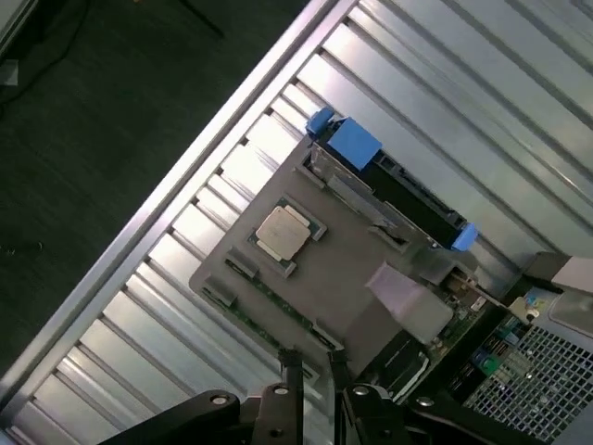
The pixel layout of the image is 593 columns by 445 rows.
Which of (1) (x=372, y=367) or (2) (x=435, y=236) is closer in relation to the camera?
(2) (x=435, y=236)

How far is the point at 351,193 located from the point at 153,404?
308 mm

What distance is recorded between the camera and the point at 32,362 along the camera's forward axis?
38.8 centimetres

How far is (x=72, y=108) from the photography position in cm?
120.6

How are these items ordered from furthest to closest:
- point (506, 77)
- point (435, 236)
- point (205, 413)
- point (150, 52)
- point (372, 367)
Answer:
point (150, 52)
point (506, 77)
point (372, 367)
point (435, 236)
point (205, 413)

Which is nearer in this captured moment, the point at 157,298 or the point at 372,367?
the point at 372,367

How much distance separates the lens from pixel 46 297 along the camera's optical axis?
121.4 cm

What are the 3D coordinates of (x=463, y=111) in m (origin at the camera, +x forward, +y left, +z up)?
(0.365, -0.169, 0.116)

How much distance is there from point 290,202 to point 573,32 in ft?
1.073

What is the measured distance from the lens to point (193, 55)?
1.192 metres

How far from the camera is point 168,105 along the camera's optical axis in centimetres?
119.5

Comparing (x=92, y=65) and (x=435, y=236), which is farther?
(x=92, y=65)

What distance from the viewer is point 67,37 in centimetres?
120.5

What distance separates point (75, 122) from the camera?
120.6cm

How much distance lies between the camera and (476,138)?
36.5cm

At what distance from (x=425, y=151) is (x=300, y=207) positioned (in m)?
0.139

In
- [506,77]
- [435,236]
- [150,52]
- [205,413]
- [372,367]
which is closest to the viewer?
[205,413]

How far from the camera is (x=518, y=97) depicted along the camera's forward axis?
1.191ft

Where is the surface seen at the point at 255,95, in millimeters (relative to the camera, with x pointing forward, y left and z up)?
(375, 42, 136)

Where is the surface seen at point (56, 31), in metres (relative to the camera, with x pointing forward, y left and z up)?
(1.206, 0.801, 0.654)

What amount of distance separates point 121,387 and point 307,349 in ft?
0.669

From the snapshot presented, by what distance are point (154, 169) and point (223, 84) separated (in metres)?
0.358

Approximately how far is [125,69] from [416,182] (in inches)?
50.15
